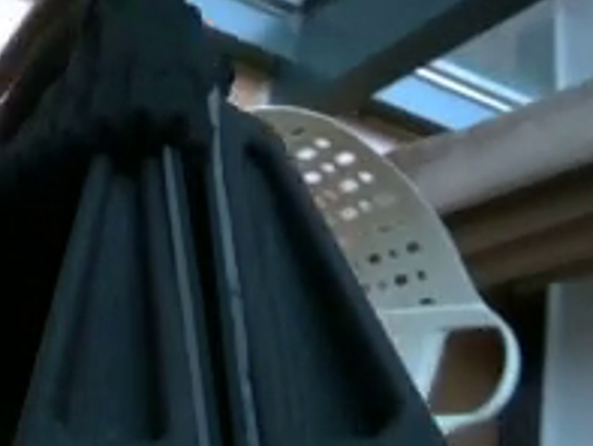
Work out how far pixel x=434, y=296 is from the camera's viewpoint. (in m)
1.20 m.
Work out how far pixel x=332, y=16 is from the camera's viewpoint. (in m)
1.42 m.
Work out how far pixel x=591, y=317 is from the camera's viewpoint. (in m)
1.48 m.
